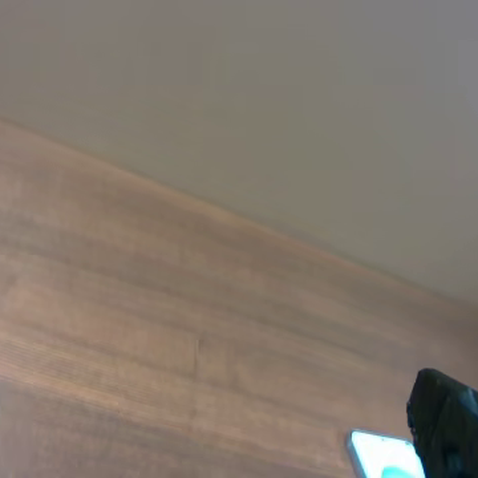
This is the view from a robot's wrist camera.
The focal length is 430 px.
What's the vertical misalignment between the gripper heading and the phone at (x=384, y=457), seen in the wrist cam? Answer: down 24.4cm
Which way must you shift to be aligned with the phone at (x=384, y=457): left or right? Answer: right
